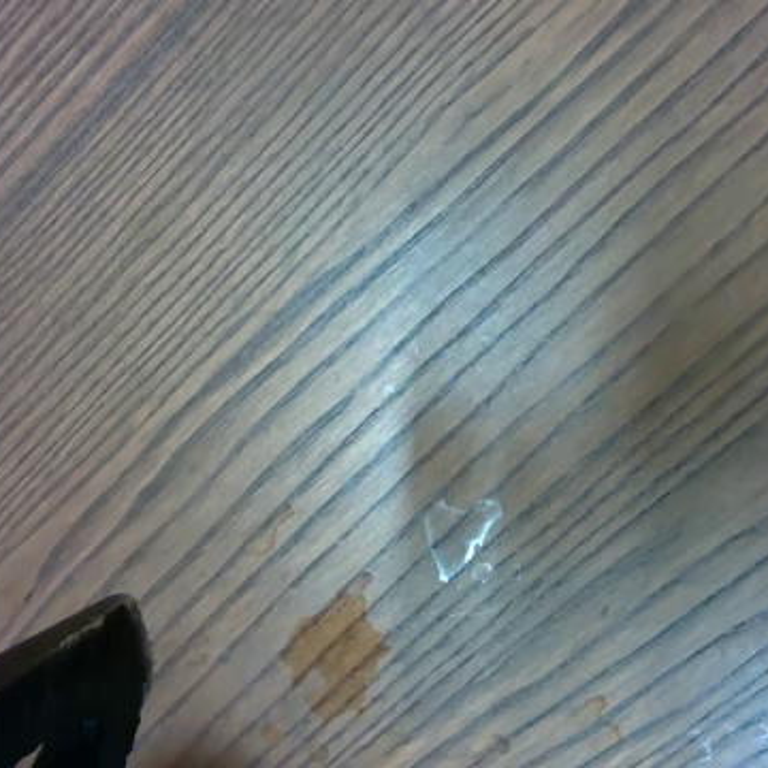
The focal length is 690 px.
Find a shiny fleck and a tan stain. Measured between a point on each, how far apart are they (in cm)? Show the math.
Shiny fleck: at (466, 532), depth: about 20.0 cm
Tan stain: at (333, 645), depth: about 20.9 cm
Gap in the image plane: about 5.4 cm
Depth gap = 20.9 - 20.0 = 0.9 cm
Straight-line distance = sqrt(gap in the image plane^2 + depth gap^2) = sqrt(5.4^2 + 0.9^2) = 5.5 cm
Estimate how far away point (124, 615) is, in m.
0.091
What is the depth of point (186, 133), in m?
0.203
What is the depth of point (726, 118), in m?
0.182
